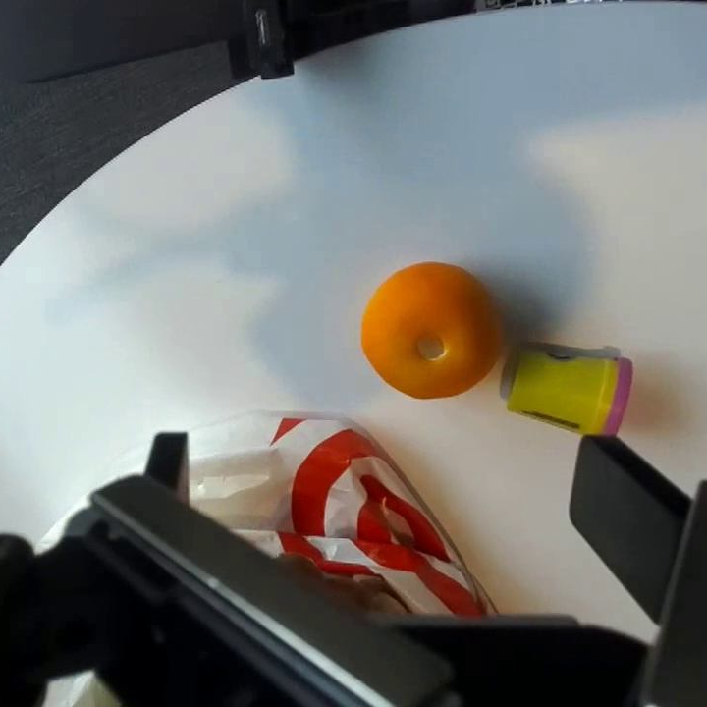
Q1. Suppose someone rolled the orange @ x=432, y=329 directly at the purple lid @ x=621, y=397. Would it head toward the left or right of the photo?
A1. right

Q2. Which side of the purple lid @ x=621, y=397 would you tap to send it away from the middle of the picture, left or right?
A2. left

